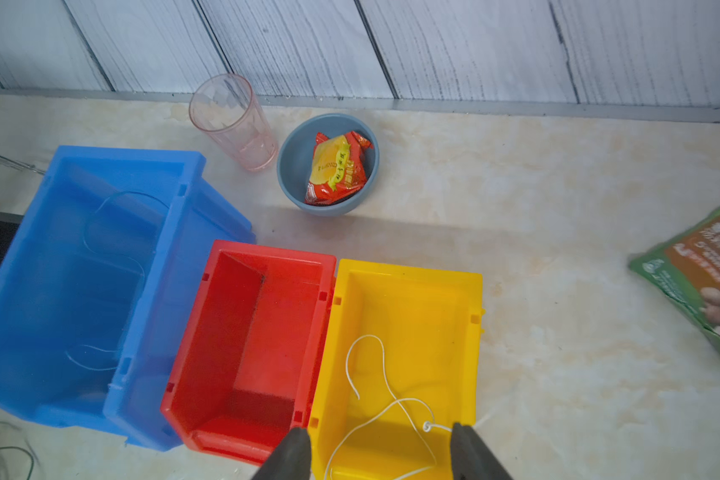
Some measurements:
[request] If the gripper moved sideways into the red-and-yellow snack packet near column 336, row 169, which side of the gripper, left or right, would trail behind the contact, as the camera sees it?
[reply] right
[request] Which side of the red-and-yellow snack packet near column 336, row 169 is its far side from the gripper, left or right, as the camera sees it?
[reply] left
